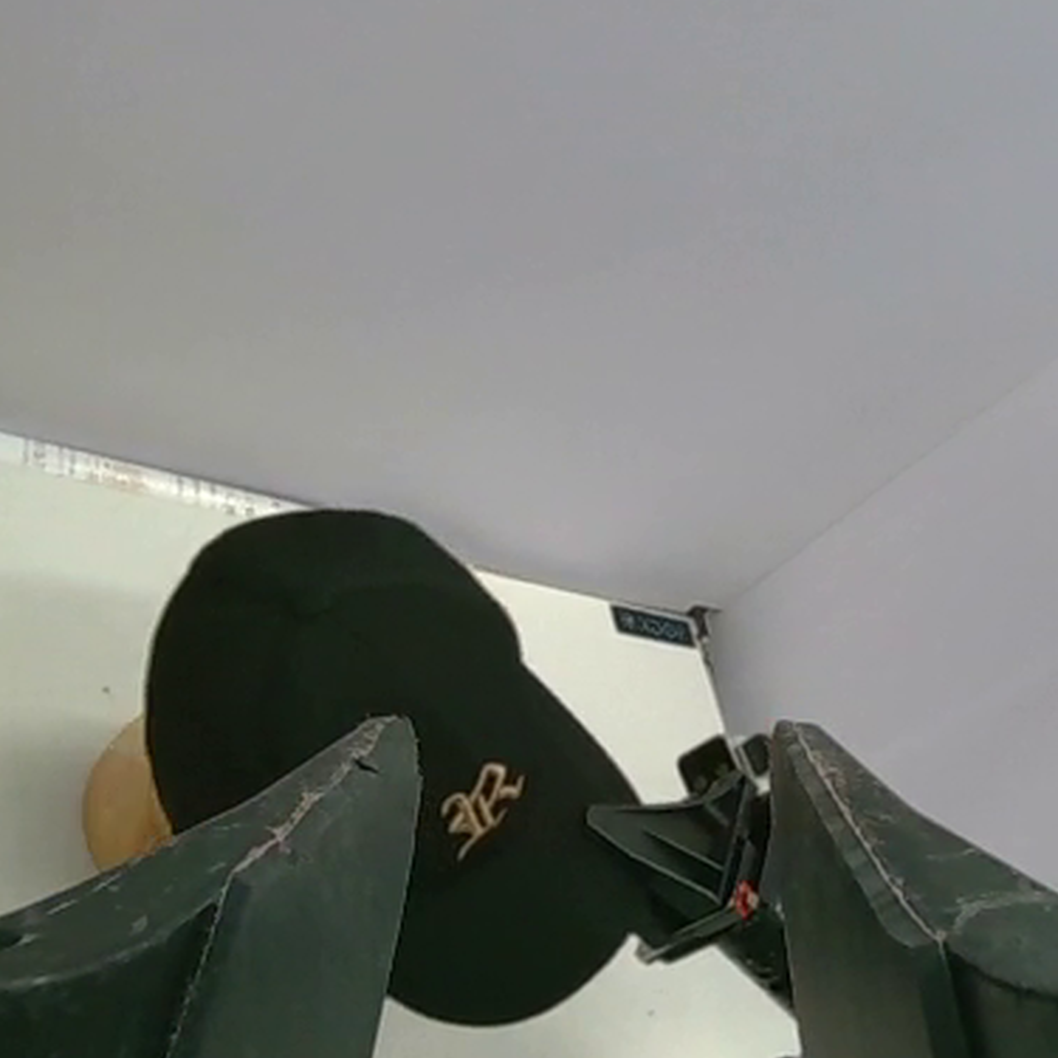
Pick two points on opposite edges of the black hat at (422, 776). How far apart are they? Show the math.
True size ~ 26.2 cm
Opposite edges: (177, 588), (627, 933)
Apparent size = sqrt((627 - 177)**2 + (933 - 588)**2) = 567 px
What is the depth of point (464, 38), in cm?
60.4
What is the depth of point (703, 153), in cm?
70.4
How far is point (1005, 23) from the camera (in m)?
0.67
